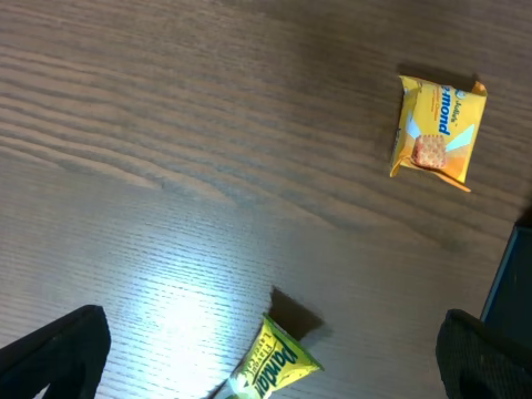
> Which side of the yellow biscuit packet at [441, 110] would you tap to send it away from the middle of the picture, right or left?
Left.
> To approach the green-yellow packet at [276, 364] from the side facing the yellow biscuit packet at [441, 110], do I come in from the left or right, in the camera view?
Right.
